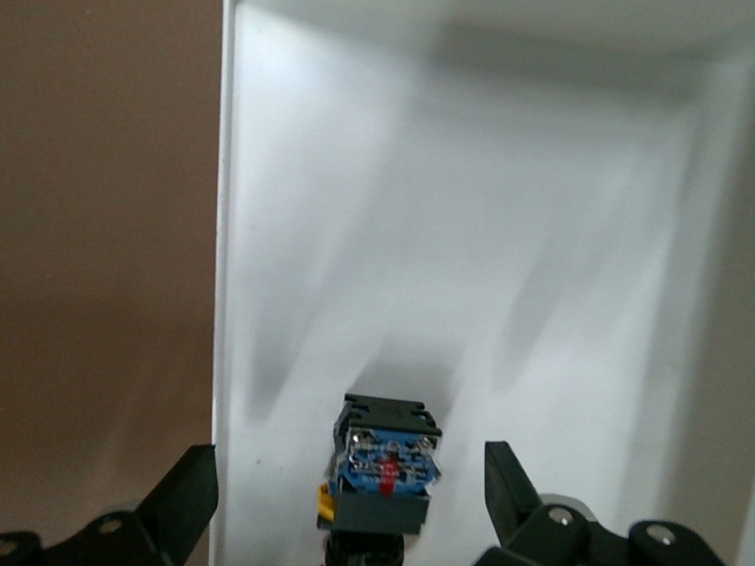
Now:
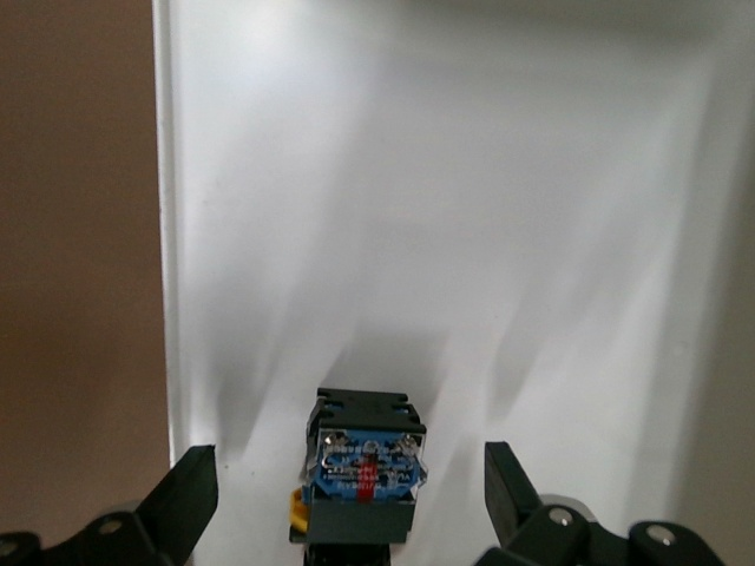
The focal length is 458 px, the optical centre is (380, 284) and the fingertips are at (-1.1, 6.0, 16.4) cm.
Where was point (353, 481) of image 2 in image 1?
[376, 476]
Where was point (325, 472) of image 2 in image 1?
[351, 466]
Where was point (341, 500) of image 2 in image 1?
[365, 492]
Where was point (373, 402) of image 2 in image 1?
[395, 408]
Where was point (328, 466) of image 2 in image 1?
[355, 461]
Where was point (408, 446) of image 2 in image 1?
[425, 447]
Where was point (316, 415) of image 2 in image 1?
[345, 417]
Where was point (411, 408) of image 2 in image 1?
[427, 415]
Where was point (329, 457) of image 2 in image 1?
[356, 454]
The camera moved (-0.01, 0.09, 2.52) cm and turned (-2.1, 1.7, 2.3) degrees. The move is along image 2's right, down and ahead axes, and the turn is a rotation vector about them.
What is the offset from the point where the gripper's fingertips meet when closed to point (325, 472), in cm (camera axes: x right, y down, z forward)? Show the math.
Same point in image 1: (351, 466)
Lens distortion: small
Corrected for the turn = (351, 466) rotated by (2.1, -1.7, -2.3) degrees = (345, 448)
Disparity in y = 448 - 472 = -24 px
Pixels from centre = 448 - 284 = 164 px
Depth = (focal length * move down - pixels from centre * move ahead) / disparity = (458 * 0.09 - 164 * 2.52) / (-24) = (41.22 - 413.28) / (-24) = -372.06 / (-24) = 15.5 cm
Right of the camera = (x - centre x) * depth / focal length = (325 - 380) * 15.5 / 458 = -1.9 cm
Down from the camera = (y - centre y) * depth / focal length = (472 - 284) * 15.5 / 458 = 6.4 cm
From the fingertips = (right, down, depth) - fingertips = (-1.9, 6.4, 15.5) - (-1.1, 6.0, 16.4) = (-0.8, 0.4, -0.9) cm
Between the fingers? yes
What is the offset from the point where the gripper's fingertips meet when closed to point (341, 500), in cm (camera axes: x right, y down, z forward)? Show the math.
Same point in image 1: (365, 492)
Lens distortion: small
Corrected for the turn = (365, 492) rotated by (2.1, -1.7, -2.3) degrees = (360, 473)
Disparity in y = 473 - 500 = -27 px
Pixels from centre = 473 - 284 = 189 px
Depth = (focal length * move down - pixels from centre * move ahead) / disparity = (458 * 0.09 - 189 * 2.52) / (-27) = (41.22 - 476.28) / (-27) = -435.06 / (-27) = 16.1 cm
Right of the camera = (x - centre x) * depth / focal length = (341 - 380) * 16.1 / 458 = -1.4 cm
Down from the camera = (y - centre y) * depth / focal length = (500 - 284) * 16.1 / 458 = 7.6 cm
From the fingertips = (right, down, depth) - fingertips = (-1.4, 7.6, 16.1) - (-1.1, 6.0, 16.4) = (-0.3, 1.6, -0.3) cm
Between the fingers? maybe
